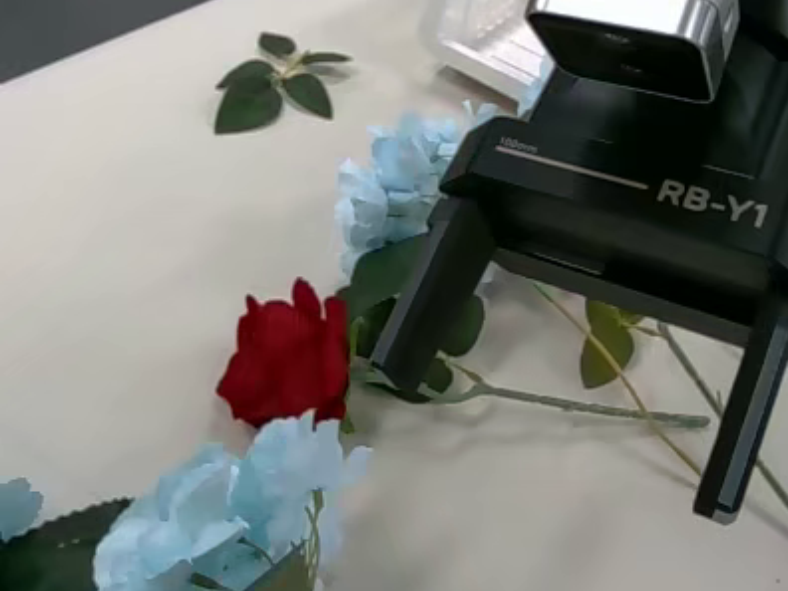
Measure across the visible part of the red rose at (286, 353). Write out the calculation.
Actual span ≈ 5.8 cm
Edges: (235, 353), (347, 353)
Span in the image = 347 − 235 = 112 px
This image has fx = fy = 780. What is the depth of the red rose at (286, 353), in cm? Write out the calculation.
Depth = focal length × actual span ÷ span in the image = 780 × 5.8 ÷ 112 = 40.4 cm
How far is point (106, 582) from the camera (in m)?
0.280
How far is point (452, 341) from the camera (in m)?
0.471
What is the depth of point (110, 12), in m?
2.129
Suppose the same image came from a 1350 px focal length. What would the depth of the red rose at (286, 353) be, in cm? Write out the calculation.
Depth = focal length × actual span ÷ span in the image = 1350 × 5.8 ÷ 112 = 69.9 cm
